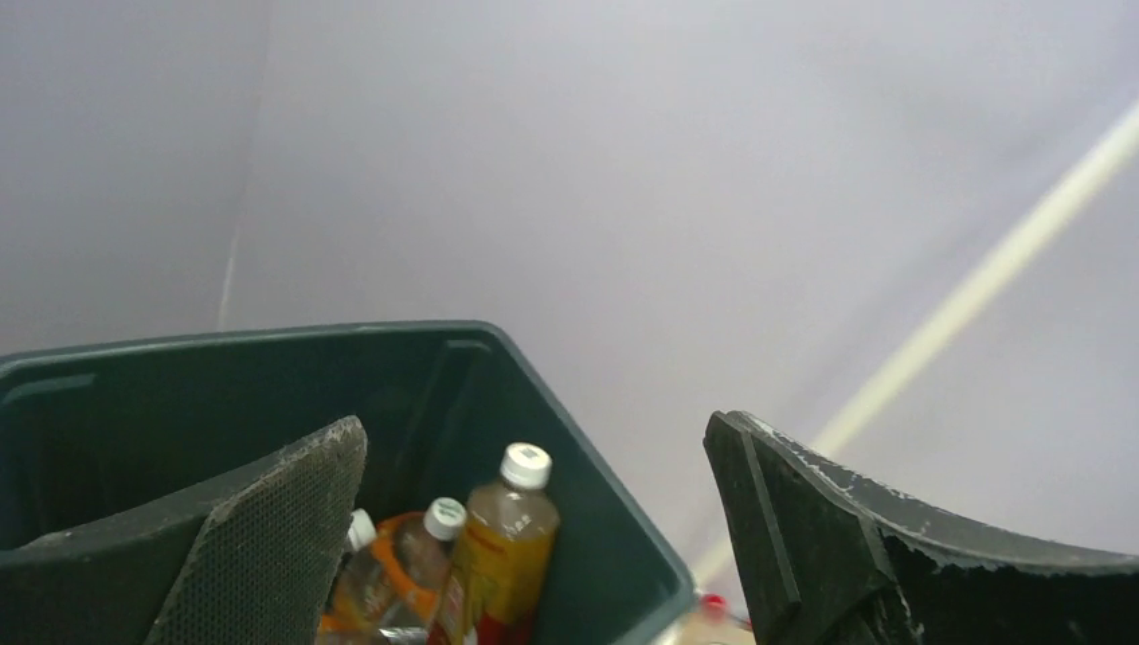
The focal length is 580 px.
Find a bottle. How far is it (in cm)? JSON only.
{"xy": [488, 598], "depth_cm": 40.5}
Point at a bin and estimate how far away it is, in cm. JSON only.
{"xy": [140, 417], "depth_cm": 32.8}
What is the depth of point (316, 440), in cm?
11.8
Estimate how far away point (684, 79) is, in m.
0.502
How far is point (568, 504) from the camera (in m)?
0.422
